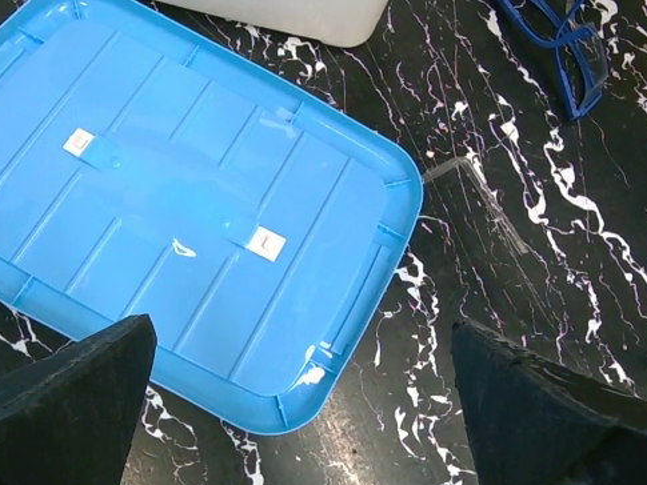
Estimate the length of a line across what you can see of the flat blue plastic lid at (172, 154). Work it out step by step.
Actual size: about 24.2 cm
Edges: (74, 337), (228, 50)
Apparent size = sqrt((228 - 74)^2 + (337 - 50)^2) = 326 px
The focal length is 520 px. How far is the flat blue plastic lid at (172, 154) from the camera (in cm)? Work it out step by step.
Distance = focal length * actual size / apparent size = 520 * 24.2 / 326 = 38.6 cm
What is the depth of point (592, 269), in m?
0.422
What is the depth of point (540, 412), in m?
0.092
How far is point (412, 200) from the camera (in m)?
0.398
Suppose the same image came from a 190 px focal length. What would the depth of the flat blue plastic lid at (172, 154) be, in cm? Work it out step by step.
Distance = focal length * actual size / apparent size = 190 * 24.2 / 326 = 14.1 cm
